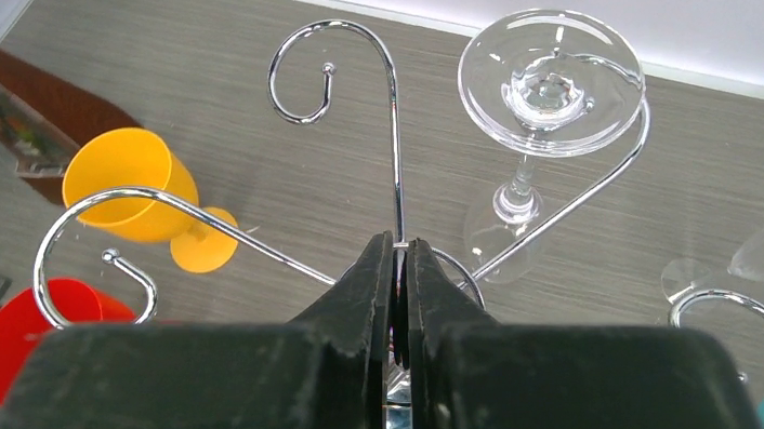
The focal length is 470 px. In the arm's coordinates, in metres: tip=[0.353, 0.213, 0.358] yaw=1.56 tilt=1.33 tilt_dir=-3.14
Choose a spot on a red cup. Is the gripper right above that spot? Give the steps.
Red cup: at (16, 329)
Going straight down, the gripper lands at: (416, 363)
Gap right in the picture ≈ -0.283 m
Gap up in the picture ≈ 0.005 m
Picture right, in the arm's axes = (cos(yaw), sin(yaw)) = (cos(1.56), sin(1.56)) = (0.011, 1.000)
Picture up, in the arm's axes = (-sin(yaw), cos(yaw)) = (-1.000, 0.011)
Move = gap right × picture right + gap up × picture up = -0.283 × (0.011, 1.000) + 0.005 × (-1.000, 0.011) = (-0.008, -0.283) m
Goal = tip + move = (0.353, 0.213) + (-0.008, -0.283) = (0.345, -0.070) m
Distance to move = √((-0.008)² + (-0.283)²) = 0.283 m
Lined up (within 0.02 m)? 0.283 ≥ 0.02, so no
